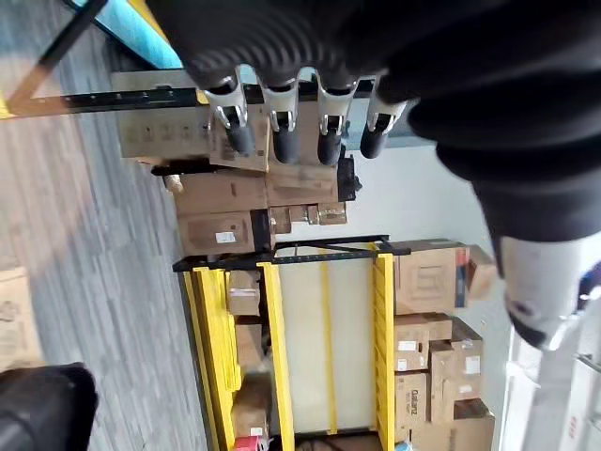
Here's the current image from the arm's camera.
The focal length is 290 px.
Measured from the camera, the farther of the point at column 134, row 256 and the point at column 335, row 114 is the point at column 134, row 256.
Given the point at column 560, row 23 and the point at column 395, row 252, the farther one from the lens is the point at column 395, row 252.
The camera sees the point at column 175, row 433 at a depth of 135 centimetres.
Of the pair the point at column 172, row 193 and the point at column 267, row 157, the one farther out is the point at column 172, row 193.
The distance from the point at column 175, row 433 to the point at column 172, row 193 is 111 centimetres.
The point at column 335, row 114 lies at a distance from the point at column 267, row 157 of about 98 centimetres.
